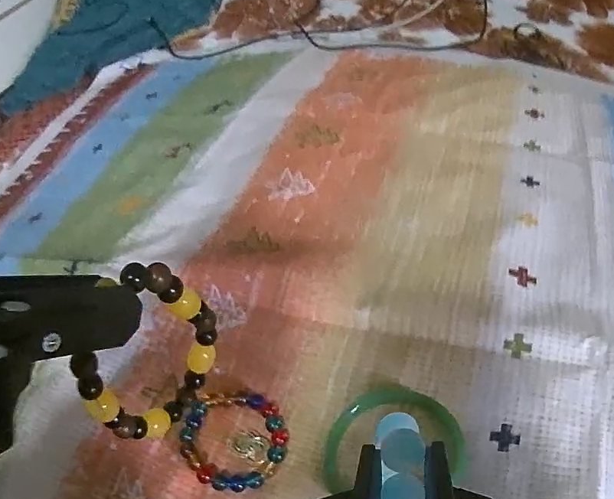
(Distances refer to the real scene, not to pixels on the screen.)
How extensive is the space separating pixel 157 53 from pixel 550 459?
2.507 feet

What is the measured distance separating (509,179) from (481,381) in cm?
19.1

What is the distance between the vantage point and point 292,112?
0.47 m

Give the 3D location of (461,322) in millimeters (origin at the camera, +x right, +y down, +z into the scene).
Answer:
(91, 42, 265)

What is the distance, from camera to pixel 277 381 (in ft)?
0.87

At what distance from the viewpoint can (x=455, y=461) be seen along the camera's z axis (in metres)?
0.21

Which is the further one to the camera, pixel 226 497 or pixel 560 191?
pixel 560 191

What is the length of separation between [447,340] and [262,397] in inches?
4.40

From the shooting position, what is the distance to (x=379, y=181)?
14.78 inches

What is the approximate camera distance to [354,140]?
419 mm

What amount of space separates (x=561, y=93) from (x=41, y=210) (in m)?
0.57

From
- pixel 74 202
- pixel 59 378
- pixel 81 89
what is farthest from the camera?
pixel 81 89

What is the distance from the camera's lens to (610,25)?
1.850ft

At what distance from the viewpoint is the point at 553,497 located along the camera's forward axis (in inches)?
7.19

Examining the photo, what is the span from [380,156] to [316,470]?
267mm

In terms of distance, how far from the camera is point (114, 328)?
0.13m

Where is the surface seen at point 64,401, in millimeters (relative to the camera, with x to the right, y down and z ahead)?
(-165, 88, 272)

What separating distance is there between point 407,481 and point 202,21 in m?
0.84

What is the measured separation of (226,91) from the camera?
0.54m

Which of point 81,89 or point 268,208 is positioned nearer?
point 268,208

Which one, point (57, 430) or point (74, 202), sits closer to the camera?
point (57, 430)

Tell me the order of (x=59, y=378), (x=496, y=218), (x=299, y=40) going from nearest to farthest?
(x=59, y=378), (x=496, y=218), (x=299, y=40)

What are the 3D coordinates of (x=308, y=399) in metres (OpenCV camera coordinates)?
(0.000, 0.083, 0.253)
